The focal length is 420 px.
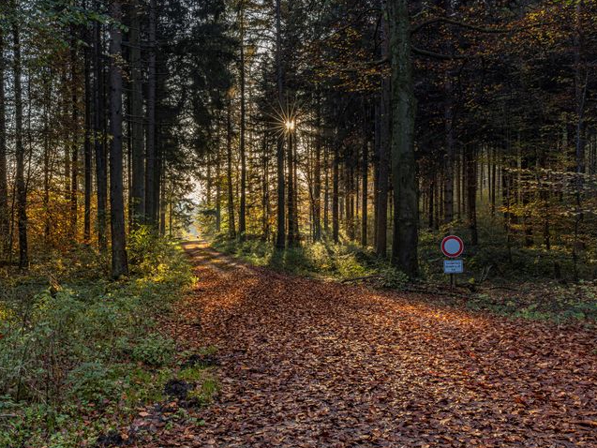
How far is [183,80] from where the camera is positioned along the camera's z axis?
74.3 feet

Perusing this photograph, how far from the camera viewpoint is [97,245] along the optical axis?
54.3 feet

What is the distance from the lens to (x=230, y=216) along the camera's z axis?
116 feet

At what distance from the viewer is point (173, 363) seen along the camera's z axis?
620 centimetres

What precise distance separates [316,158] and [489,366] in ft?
89.6

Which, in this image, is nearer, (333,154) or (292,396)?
(292,396)

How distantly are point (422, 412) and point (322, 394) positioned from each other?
3.81 ft

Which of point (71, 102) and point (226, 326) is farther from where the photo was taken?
point (71, 102)

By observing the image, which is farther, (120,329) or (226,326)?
(226,326)

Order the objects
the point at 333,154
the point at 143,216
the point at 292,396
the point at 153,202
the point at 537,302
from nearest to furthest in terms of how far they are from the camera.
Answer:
the point at 292,396 < the point at 537,302 < the point at 143,216 < the point at 153,202 < the point at 333,154

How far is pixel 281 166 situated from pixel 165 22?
31.0 feet

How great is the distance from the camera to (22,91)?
55.2ft

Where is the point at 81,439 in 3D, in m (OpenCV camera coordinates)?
(-2.19, 2.17, 3.86)

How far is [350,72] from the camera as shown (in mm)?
16572

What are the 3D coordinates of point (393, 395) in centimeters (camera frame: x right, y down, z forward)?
(110, 208, 520)

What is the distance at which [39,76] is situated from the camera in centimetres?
1442

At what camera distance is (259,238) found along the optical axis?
33016mm

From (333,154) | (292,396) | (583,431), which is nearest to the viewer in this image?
(583,431)

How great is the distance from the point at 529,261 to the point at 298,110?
1446cm

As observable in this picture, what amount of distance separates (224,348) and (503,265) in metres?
13.9

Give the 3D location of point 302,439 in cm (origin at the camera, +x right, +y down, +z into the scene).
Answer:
(1, 218, 422)

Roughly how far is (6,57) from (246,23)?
48.2ft

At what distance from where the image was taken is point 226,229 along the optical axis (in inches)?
1709
